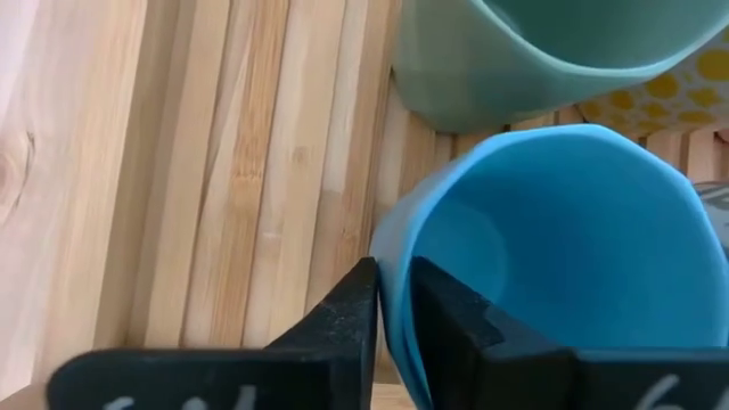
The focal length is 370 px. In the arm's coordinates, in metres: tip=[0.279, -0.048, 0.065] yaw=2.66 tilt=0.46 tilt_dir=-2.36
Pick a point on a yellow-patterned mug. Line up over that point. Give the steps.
Yellow-patterned mug: pixel (679, 101)
Spot straight below the gripper: (359, 257)
Error right in the image ≈ 0.127 m
Error up in the image ≈ 0.068 m
Image right, in the arm's axes = (cos(yaw), sin(yaw)) = (cos(2.66), sin(2.66)) = (-0.886, 0.463)
Image up, in the arm's axes = (-sin(yaw), cos(yaw)) = (-0.463, -0.886)
Move = error right × image right + error up × image up = 0.127 × (-0.886, 0.463) + 0.068 × (-0.463, -0.886) = (-0.144, -0.001) m
New position = tip + move = (0.279, -0.048) + (-0.144, -0.001) = (0.135, -0.049) m
Length of the move = √((-0.144)² + (-0.001)²) = 0.144 m
Lined up already (within 0.02 m)? 0.144 ≥ 0.02, so no
